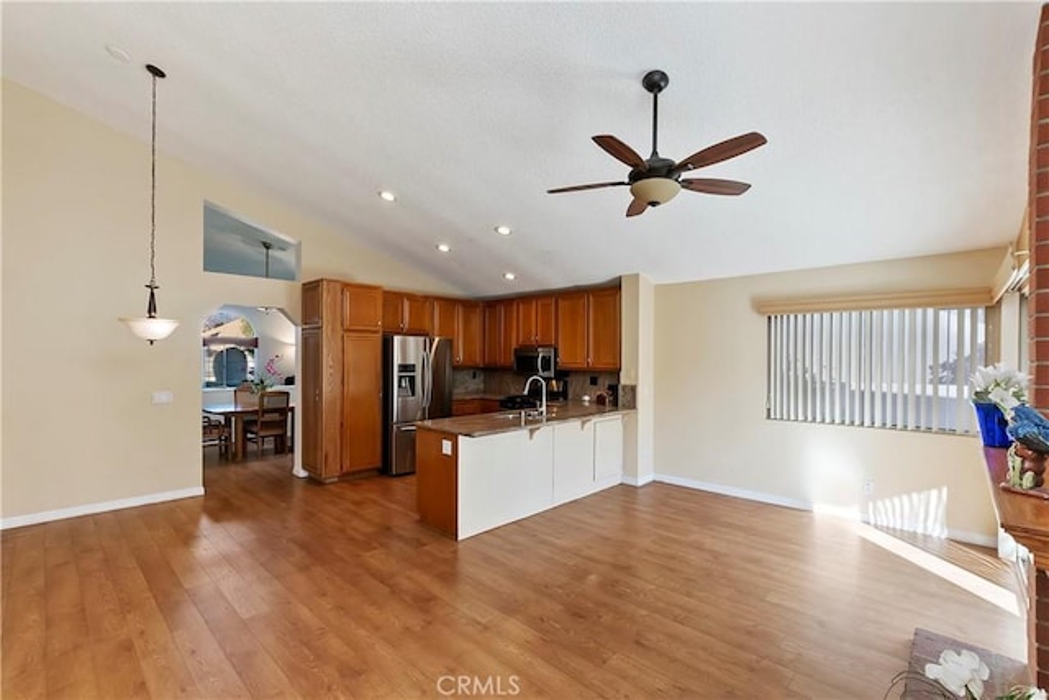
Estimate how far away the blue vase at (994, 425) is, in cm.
199.3
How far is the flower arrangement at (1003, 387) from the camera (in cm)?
171.2
